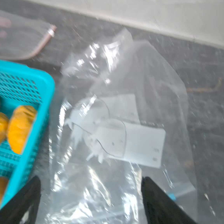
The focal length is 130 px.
Q: Is the white card seen at (135, 144) at a distance of less than 9 centimeters from the tips of the gripper fingers? Answer in JSON.
A: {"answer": false}
